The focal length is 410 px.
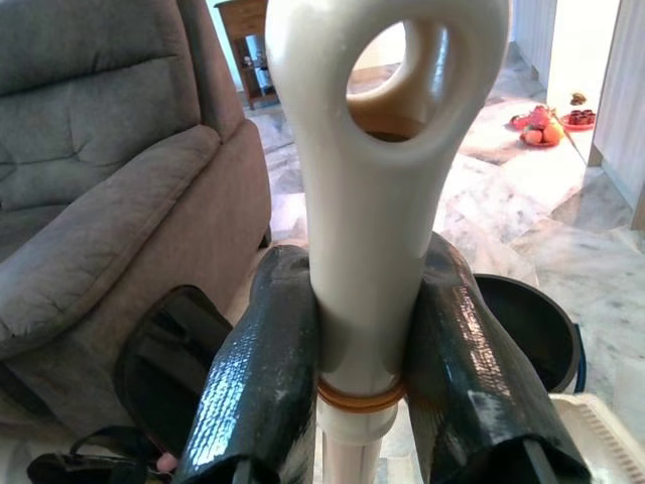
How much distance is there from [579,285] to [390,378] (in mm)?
1163

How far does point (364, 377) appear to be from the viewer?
85 mm

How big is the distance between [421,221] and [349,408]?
4.7cm

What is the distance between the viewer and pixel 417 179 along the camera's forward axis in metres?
0.060

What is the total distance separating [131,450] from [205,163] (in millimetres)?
633

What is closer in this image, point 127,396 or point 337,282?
point 337,282

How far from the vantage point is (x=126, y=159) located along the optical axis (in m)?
1.021

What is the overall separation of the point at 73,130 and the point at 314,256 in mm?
1198

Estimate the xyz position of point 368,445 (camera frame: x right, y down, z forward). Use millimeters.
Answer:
(12, 57, 115)

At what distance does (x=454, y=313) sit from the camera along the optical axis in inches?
2.63

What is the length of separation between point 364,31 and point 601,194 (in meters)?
1.545

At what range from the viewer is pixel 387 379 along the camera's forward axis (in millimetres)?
86

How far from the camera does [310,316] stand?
0.070m

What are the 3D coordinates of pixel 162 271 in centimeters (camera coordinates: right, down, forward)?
(-33.0, 6.2, 83.2)

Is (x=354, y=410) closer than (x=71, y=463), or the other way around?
(x=354, y=410)

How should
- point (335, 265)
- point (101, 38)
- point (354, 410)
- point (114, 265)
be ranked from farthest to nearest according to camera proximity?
point (101, 38)
point (114, 265)
point (354, 410)
point (335, 265)

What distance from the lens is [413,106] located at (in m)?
0.066

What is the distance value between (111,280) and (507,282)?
2.337ft

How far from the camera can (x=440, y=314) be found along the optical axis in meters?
0.068

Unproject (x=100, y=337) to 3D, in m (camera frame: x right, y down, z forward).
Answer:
(-0.379, 0.162, 0.689)

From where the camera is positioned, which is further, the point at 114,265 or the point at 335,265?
the point at 114,265

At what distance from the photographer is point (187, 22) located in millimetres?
1049

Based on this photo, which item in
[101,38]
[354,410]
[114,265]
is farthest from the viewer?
[101,38]
